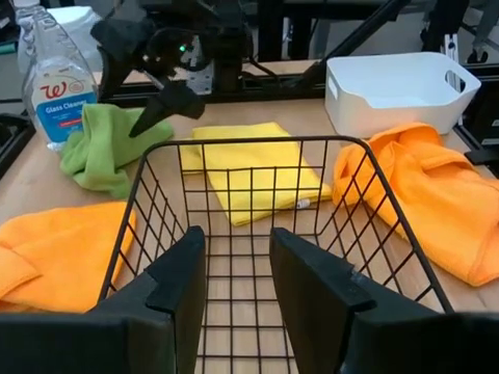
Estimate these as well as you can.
how far left-right is the green towel at pixel column 99, row 150 relative to the hand
A) left 0.158 m
B) right 0.158 m
A
Right or left: which way to slide the gripper toward the orange towel at pixel column 471, row 213?
A) right
B) left
A
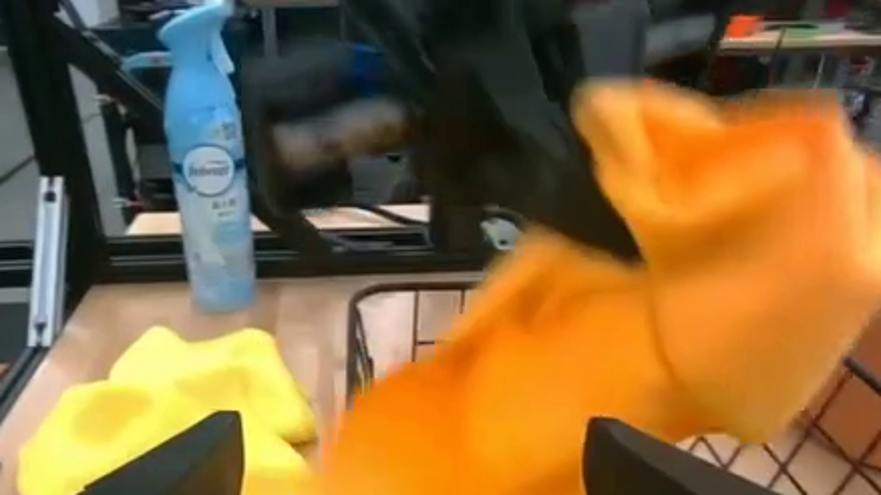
how far left-right is the orange towel at pixel column 690, row 343 relative to the hand
A) right 0.068 m
B) left 0.068 m
A
Right or left: which way to slide the gripper toward the yellow towel at pixel column 178, row 381?
A) left
B) right
A
